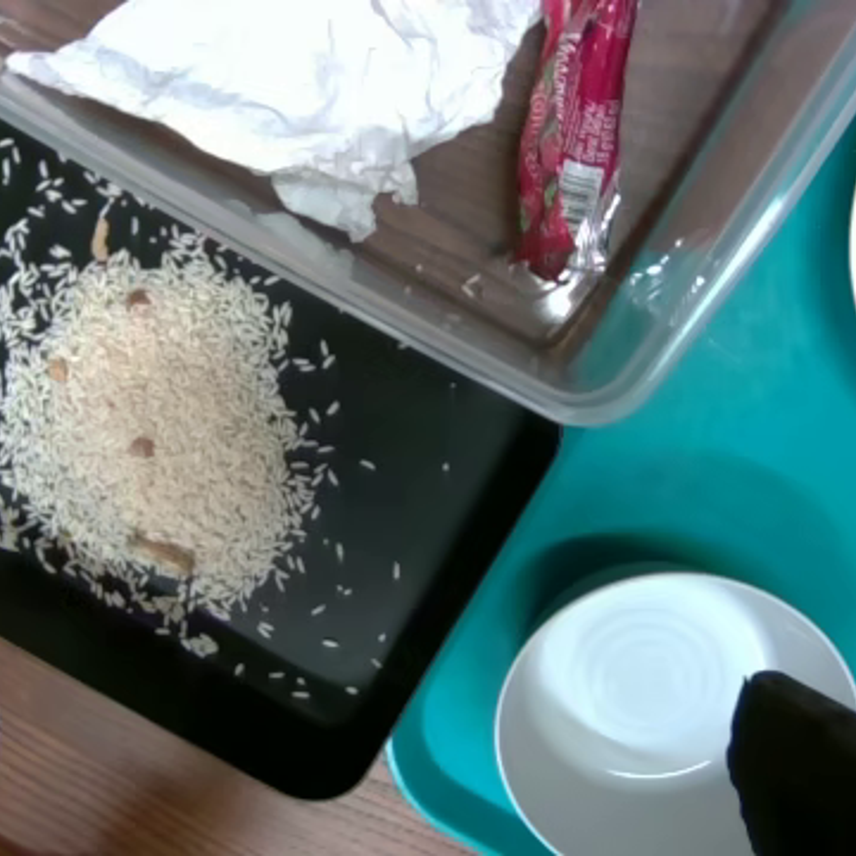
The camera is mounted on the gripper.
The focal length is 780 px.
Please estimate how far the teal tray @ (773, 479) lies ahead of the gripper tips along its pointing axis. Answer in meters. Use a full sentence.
Along where the gripper points, the separation between its tips and the teal tray @ (773, 479) is 0.181 m.
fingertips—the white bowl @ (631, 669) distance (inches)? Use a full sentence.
The distance separating the white bowl @ (631, 669) from the fingertips is 9.5 in.
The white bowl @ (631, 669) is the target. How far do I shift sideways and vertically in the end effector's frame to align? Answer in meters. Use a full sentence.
To line the gripper up with the white bowl @ (631, 669) in its own frame, it should move 0.103 m right and 0.149 m down.
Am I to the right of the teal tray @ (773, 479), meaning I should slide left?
no
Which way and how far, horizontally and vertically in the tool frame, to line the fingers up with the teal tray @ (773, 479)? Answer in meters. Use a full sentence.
To line the gripper up with the teal tray @ (773, 479) in its own frame, it should move 0.152 m right and 0.074 m down.
